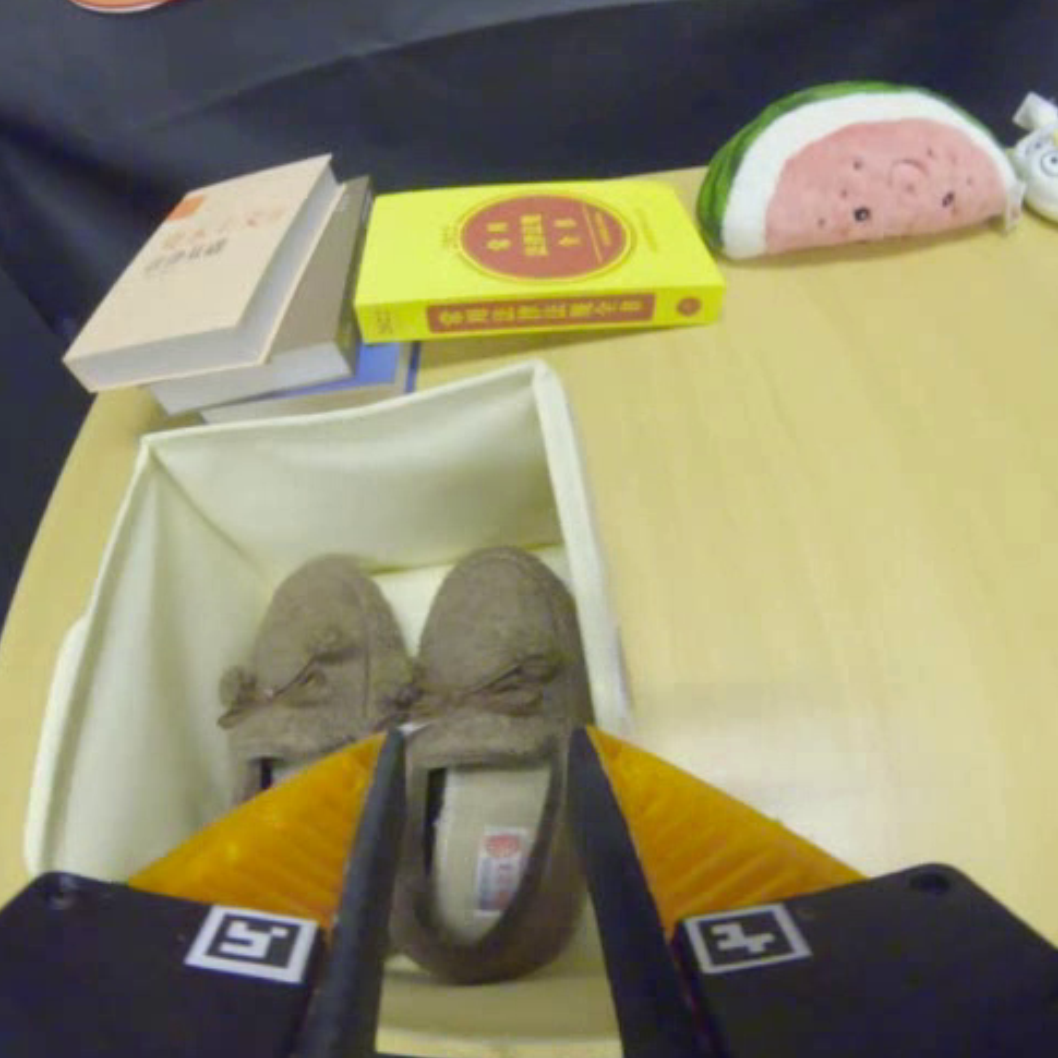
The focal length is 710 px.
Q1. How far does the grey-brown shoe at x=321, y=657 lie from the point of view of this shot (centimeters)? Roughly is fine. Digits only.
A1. 29

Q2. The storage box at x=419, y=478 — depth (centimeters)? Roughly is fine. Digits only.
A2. 31

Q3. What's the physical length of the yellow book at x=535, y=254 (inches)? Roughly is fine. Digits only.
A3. 11

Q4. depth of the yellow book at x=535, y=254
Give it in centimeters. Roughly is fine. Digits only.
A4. 52

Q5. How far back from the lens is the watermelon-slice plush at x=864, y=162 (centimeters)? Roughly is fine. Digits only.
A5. 47

